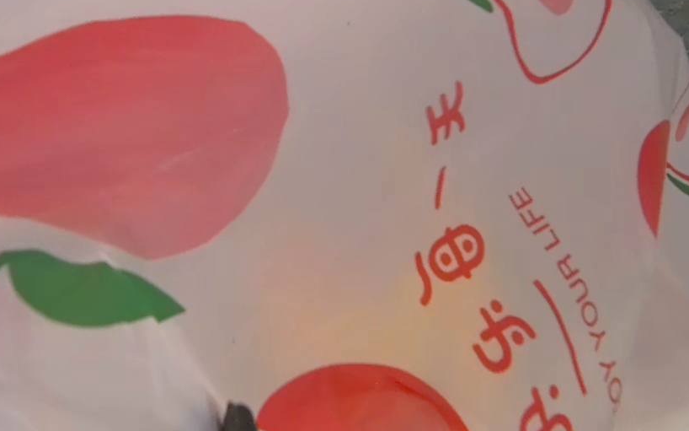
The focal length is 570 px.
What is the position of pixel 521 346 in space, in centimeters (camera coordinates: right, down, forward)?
(3.7, 2.5, 14.4)

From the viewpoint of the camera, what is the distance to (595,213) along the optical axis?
0.171 metres

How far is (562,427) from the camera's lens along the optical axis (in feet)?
0.475

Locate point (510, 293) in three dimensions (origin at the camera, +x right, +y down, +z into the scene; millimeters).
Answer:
(36, 15, 147)

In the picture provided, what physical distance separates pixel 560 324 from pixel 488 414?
0.109 ft

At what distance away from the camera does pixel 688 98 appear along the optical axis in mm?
271

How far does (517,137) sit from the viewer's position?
157 mm

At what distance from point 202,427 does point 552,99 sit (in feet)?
0.408

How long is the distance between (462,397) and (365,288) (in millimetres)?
29

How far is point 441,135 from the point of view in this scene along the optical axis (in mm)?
139

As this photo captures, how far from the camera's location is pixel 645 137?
0.197 m

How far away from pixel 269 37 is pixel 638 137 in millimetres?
129

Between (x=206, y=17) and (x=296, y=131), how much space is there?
0.028 m

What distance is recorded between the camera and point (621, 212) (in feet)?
0.583

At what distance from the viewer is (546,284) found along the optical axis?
0.508 feet

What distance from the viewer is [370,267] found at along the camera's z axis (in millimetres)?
124

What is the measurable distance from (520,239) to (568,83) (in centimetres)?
4.8

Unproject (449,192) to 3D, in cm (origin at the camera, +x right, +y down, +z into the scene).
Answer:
(2.2, -0.6, 14.0)
